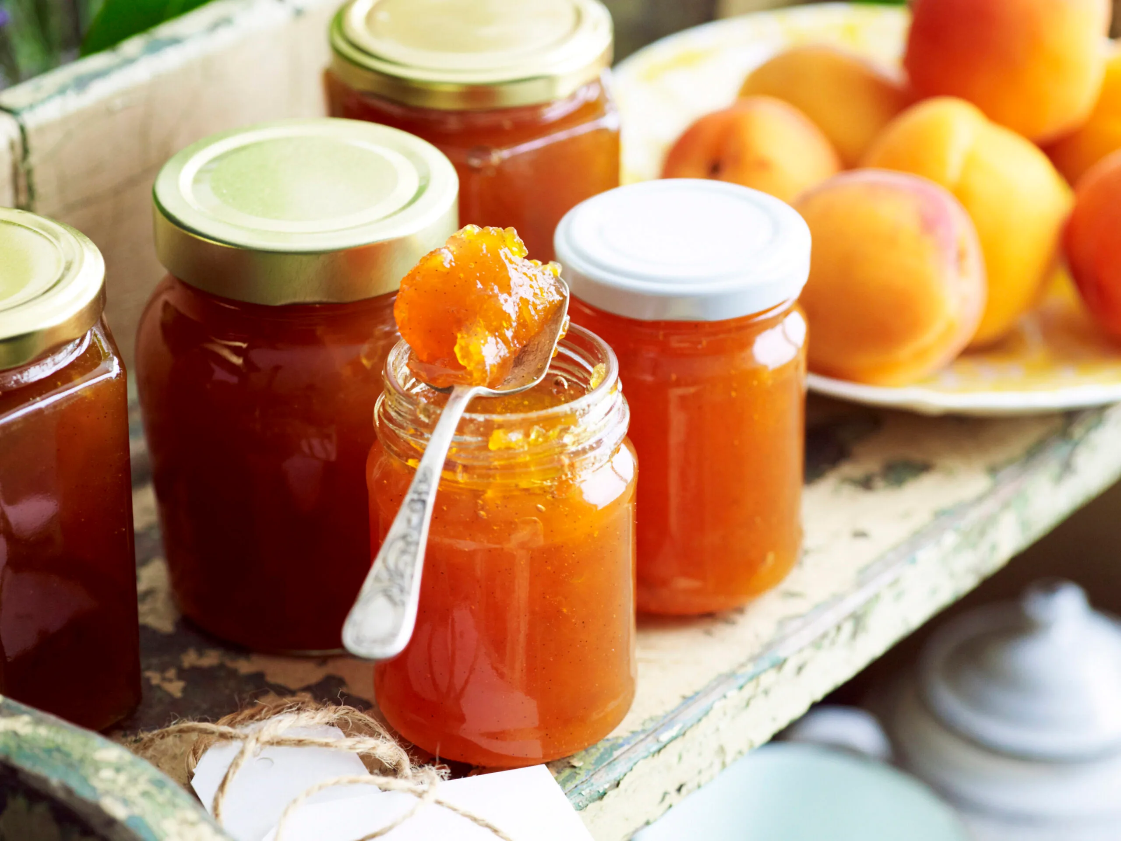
- how far away is the silver spoon from the camera in this shot
- 392 mm.
- Which is bigger in real life, the apricot at [988, 195] or the glass jar of apricot jam at [276, 361]?
- The glass jar of apricot jam.
- How long would the white metal lid at [684, 250] be if I held it up to a ruler?
- 62 mm.
- What is the distance between the camera and the apricot at [988, 195]?
- 598 mm.
- depth of the gold metal lid at [303, 210]
- 455 mm.
- How far does the white metal lid at [684, 250] lie from the point of view of this shot?
- 474 mm.
